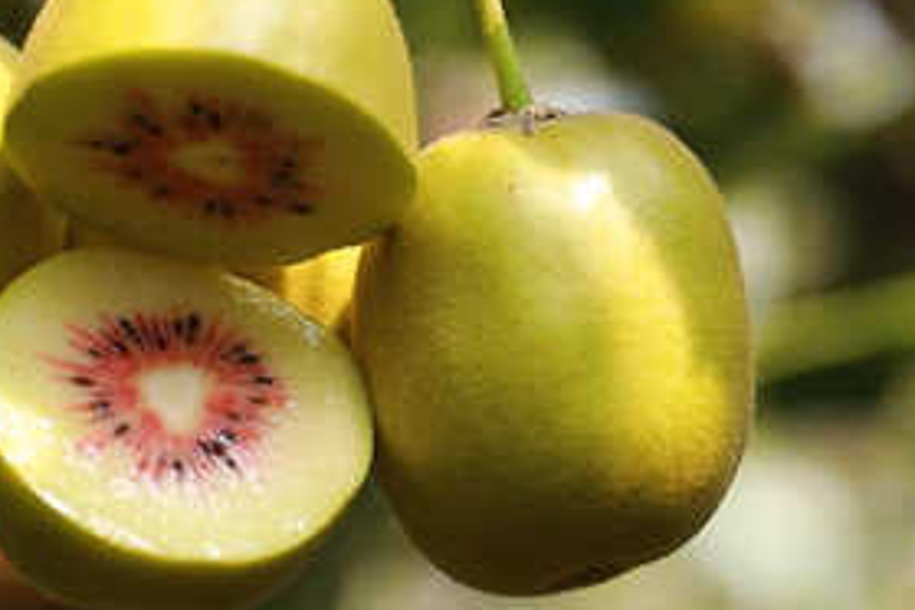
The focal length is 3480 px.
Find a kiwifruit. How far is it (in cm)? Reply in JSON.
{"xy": [555, 352], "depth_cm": 40.0}
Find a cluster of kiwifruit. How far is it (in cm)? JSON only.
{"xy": [201, 283], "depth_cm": 42.0}
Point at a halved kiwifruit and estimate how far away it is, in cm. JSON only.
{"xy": [159, 434], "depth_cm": 40.7}
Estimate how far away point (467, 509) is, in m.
0.403
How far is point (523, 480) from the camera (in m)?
0.400
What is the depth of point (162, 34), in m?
0.382
